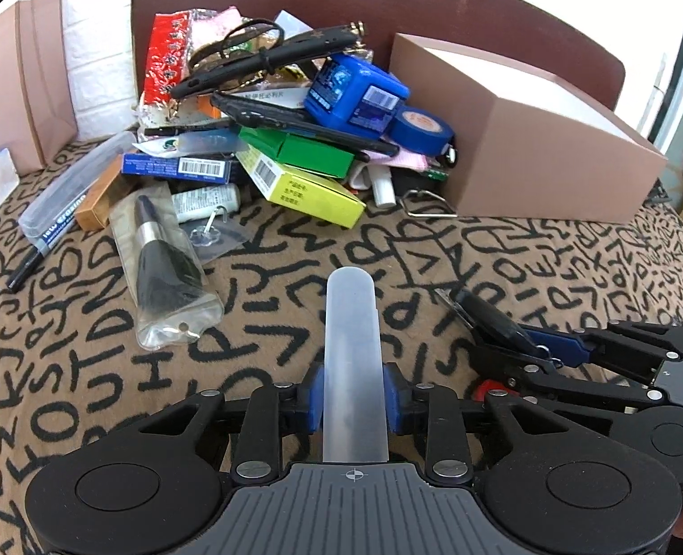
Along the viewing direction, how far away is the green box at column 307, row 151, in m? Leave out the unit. 0.203
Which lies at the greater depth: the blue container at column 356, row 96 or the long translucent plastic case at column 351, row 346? blue container
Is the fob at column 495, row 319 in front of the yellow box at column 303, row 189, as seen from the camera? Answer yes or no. Yes
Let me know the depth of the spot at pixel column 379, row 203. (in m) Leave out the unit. 0.271
